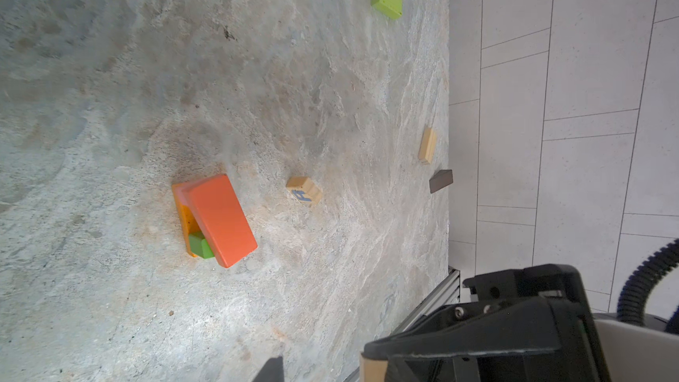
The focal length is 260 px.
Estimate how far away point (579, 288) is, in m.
0.127
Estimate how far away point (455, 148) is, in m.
0.691
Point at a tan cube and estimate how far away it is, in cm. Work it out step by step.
Pixel: (302, 186)
Edge pixels: (292, 177), (317, 202)
Size in pixels = sqrt((317 - 292)^2 + (202 - 177)^2) = 35 px
Actual size ≈ 3.9 cm
Distance from the camera = focal length * actual size / size in pixels = 260 * 3.9 / 35 = 29.0 cm
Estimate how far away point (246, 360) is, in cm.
28.7
